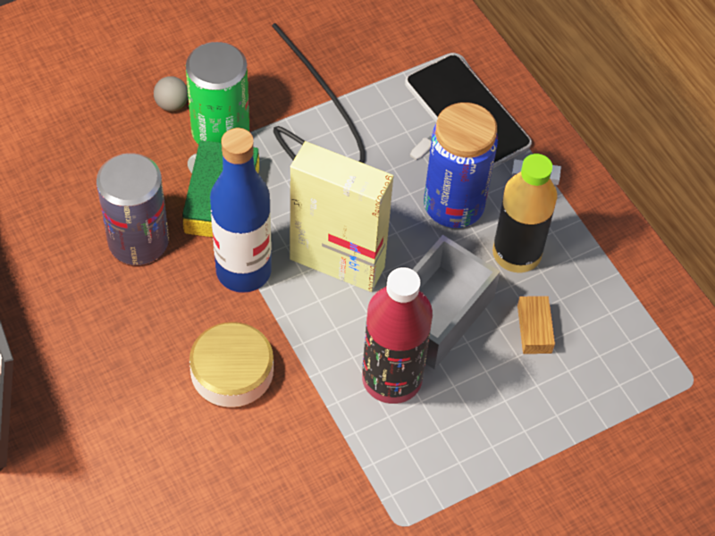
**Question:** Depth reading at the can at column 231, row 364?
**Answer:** ~1.55 meters

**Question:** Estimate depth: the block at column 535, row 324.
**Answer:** ~1.60 meters

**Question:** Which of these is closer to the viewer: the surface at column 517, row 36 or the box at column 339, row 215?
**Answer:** the box at column 339, row 215

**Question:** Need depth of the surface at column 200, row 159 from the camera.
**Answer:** ~1.68 meters

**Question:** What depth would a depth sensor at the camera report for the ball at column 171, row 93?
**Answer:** ~1.73 meters

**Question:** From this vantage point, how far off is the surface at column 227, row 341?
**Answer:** ~1.56 meters

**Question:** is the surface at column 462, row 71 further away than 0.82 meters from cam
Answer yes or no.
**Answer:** yes

